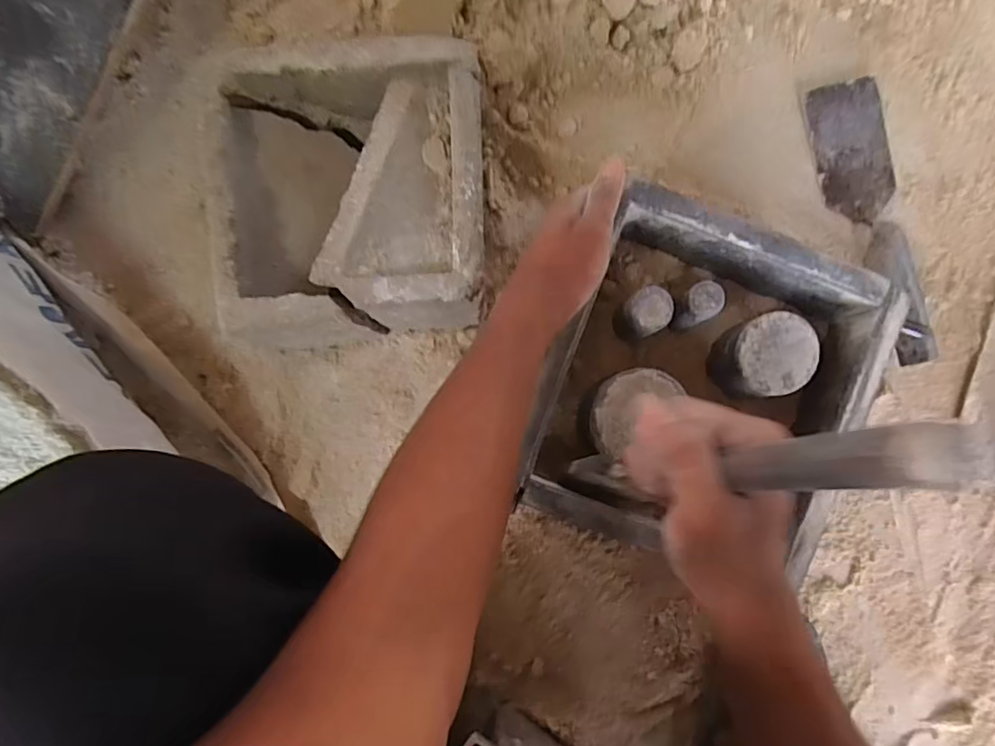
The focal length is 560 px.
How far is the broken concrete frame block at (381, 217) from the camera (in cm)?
45.7
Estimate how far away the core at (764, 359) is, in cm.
43.4
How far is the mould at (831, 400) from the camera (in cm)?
43.2
